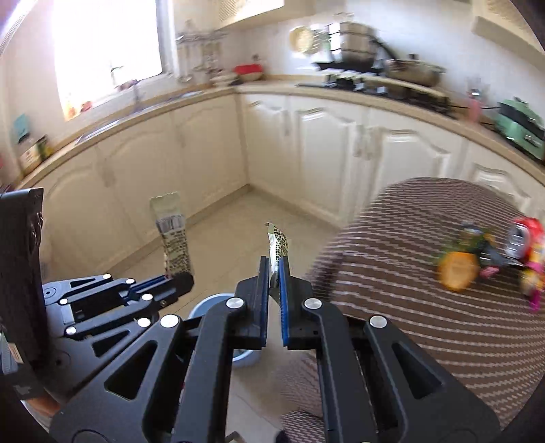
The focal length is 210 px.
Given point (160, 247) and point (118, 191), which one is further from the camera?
point (160, 247)

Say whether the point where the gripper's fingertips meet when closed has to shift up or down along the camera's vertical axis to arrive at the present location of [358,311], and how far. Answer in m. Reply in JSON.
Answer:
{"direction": "down", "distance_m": 0.053}

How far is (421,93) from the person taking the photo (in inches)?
27.08

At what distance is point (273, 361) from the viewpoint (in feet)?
2.197

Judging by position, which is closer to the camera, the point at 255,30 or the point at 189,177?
the point at 189,177

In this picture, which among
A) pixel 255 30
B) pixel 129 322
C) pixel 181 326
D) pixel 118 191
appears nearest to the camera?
pixel 181 326

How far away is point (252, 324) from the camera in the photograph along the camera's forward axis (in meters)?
0.069

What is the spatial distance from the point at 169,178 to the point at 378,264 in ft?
3.707

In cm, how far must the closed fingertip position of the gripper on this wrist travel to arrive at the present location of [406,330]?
13.4

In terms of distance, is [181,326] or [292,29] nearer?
[181,326]

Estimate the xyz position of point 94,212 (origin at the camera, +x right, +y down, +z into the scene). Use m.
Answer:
(-0.904, 0.010, 0.780)

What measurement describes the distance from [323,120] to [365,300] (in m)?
0.850

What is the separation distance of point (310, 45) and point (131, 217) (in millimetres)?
1577

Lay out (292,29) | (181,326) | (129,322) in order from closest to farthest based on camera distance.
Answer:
(181,326), (129,322), (292,29)

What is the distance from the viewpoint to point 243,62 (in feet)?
5.176

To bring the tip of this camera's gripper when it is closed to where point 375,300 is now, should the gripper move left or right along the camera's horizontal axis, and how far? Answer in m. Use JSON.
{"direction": "right", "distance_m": 0.093}

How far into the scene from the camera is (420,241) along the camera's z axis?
21.2cm

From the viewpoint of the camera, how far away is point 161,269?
3.416 feet

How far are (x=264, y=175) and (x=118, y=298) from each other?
1292 mm

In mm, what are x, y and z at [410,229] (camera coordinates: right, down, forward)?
(179, 25, 231)

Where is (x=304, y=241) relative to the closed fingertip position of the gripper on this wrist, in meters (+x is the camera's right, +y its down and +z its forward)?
(0.174, 0.138, 1.049)

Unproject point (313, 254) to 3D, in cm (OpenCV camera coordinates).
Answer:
(21.4, 23.7, 109.5)

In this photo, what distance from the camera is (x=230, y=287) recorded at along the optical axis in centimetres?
95.8

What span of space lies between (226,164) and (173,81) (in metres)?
0.821

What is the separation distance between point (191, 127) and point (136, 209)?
21.34 inches

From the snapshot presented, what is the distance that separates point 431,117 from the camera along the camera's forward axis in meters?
0.509

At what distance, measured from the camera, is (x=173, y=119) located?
92.9cm
